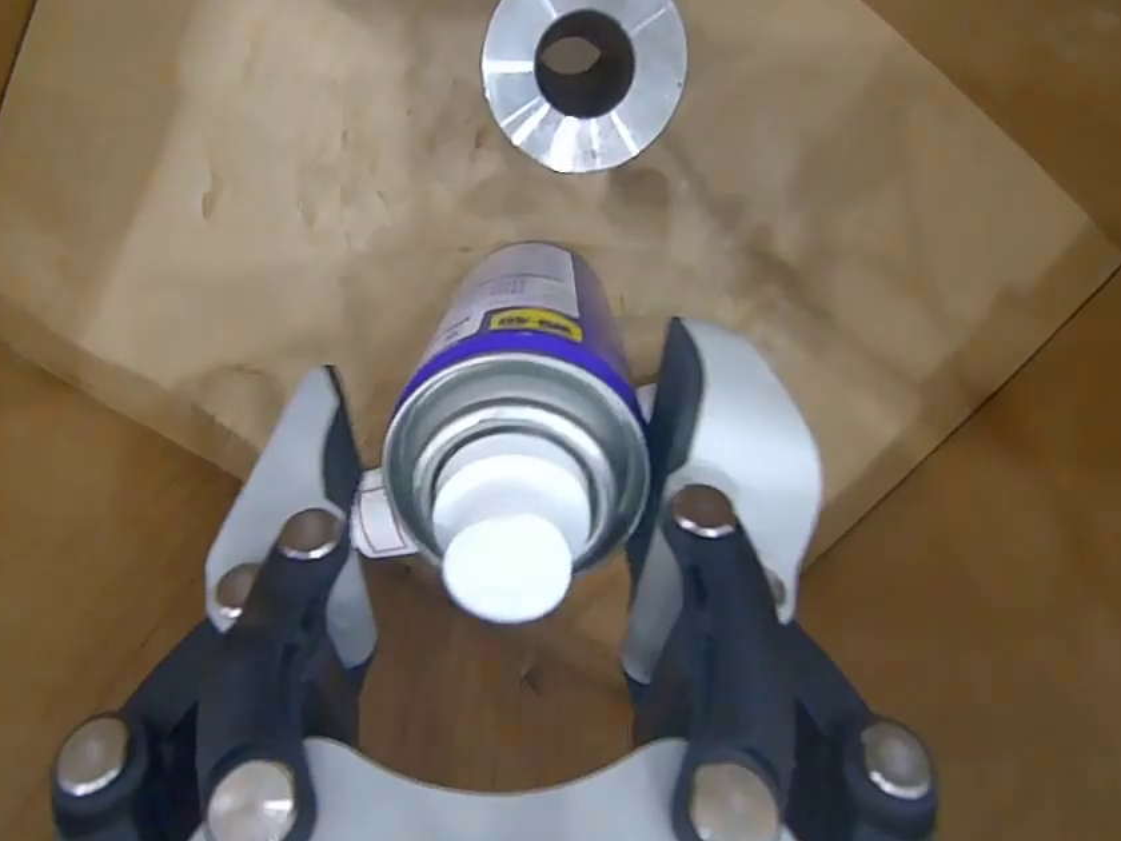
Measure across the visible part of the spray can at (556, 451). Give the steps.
True size ≈ 3.9 cm
Edges: (415, 373), (644, 499)
Size in the image = √((644 - 415)² + (499 - 373)²) = 261 px
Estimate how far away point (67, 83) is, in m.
0.170
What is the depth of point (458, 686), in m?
0.202
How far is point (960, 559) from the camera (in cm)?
17.3
